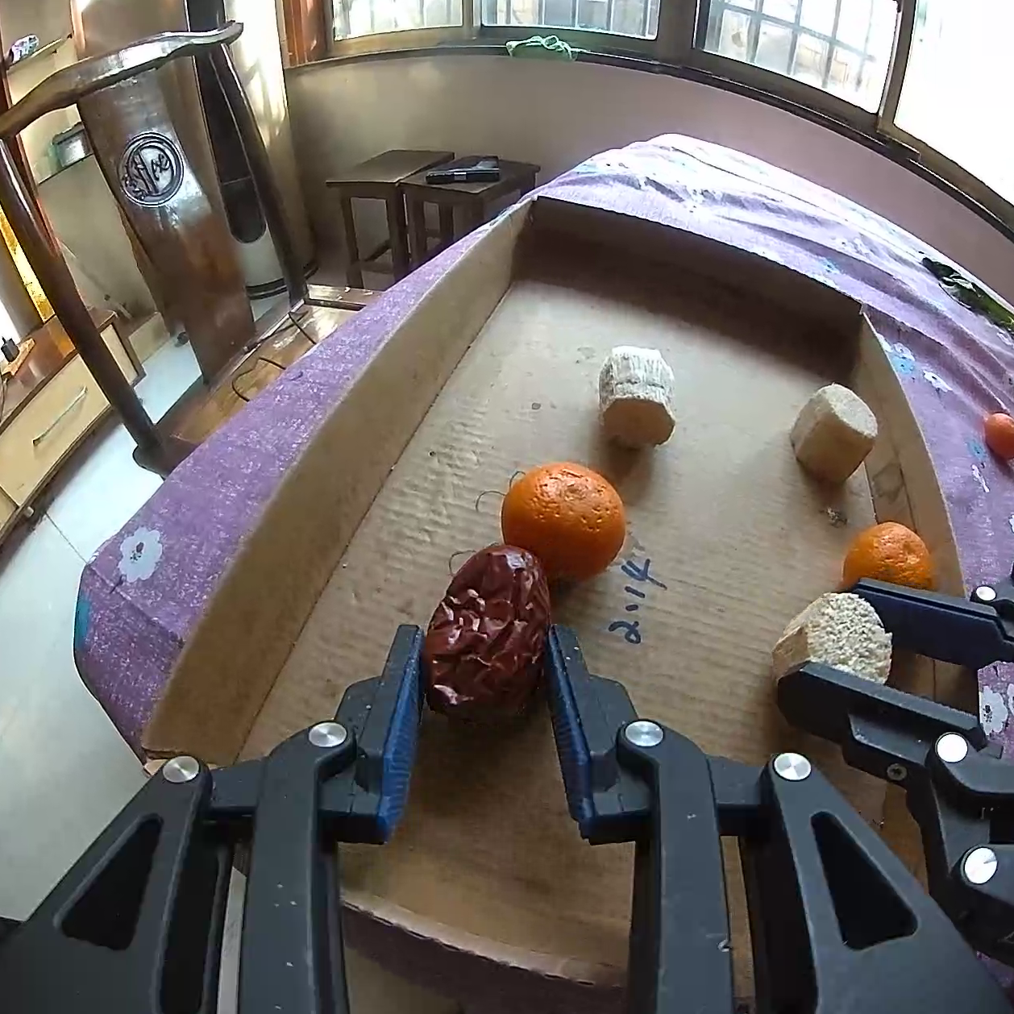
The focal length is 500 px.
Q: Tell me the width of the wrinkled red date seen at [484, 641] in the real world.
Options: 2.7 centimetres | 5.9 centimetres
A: 2.7 centimetres
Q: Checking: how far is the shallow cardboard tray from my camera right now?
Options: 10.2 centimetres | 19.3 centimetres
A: 19.3 centimetres
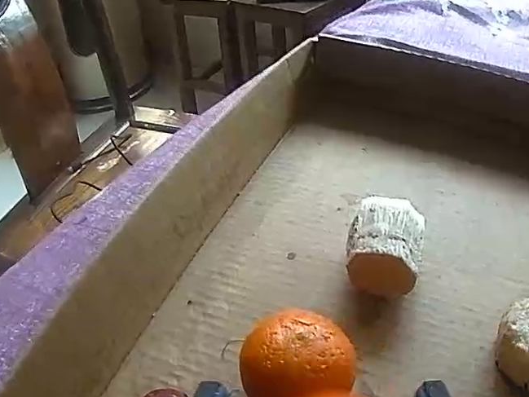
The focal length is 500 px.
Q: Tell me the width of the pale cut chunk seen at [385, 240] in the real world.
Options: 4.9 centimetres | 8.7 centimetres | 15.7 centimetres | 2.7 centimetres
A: 2.7 centimetres
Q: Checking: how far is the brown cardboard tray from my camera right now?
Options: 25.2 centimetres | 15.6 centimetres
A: 25.2 centimetres
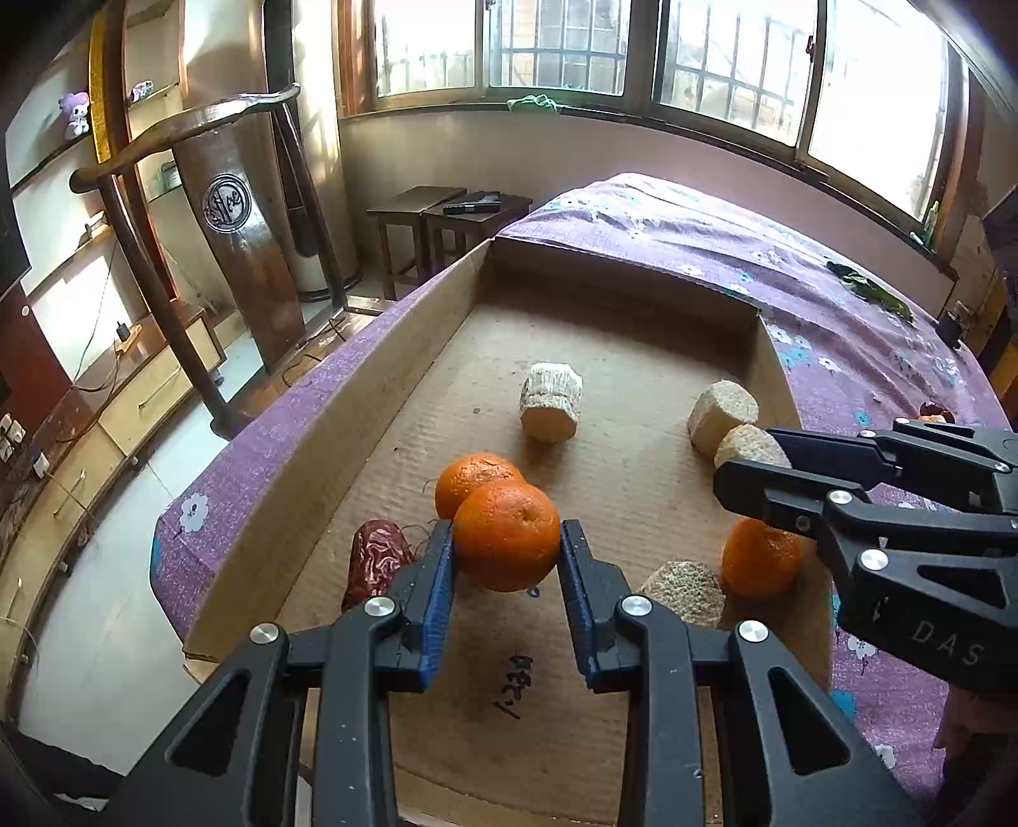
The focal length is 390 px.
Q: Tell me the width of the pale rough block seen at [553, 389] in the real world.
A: 2.6 centimetres.
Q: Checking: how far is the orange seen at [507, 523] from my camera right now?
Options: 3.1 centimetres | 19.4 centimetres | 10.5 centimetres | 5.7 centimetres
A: 10.5 centimetres
